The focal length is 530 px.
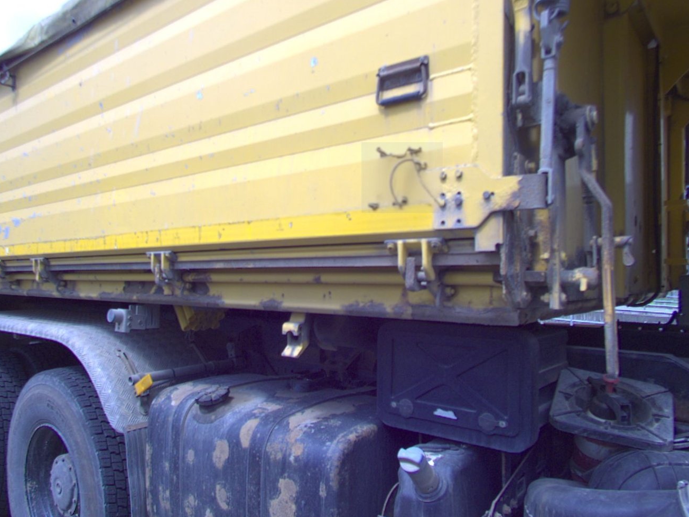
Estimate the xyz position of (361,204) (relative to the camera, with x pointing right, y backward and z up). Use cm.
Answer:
(5, -169, 17)

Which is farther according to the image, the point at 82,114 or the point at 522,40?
the point at 82,114

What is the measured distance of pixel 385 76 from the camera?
1.32m

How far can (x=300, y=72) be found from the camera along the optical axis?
137 cm

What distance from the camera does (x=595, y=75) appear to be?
1.27m

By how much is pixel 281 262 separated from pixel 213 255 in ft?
1.31

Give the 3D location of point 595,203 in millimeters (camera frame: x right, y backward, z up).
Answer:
(559, -1239, 119)

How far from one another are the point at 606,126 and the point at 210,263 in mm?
1085

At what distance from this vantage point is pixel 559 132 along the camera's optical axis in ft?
4.34

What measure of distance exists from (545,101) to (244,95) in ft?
2.67

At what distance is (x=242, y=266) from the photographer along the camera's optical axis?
1.57 metres

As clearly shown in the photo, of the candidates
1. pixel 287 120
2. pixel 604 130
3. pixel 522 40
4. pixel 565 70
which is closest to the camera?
pixel 522 40

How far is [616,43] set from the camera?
1.22 m

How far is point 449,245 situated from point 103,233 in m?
1.46

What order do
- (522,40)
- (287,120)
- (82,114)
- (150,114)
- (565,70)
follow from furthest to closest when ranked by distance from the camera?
(82,114)
(150,114)
(287,120)
(565,70)
(522,40)

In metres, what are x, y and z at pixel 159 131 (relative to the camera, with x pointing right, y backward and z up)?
(-0.57, -1.59, 0.38)

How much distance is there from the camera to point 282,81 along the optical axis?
1.43m

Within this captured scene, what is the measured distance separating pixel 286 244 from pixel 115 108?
2.31ft

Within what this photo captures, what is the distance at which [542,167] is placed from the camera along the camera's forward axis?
1.34 meters

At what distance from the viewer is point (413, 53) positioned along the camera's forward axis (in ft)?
3.88

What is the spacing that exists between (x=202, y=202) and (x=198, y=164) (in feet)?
0.44

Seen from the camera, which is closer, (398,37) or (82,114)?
(398,37)

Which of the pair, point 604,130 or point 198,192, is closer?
point 604,130
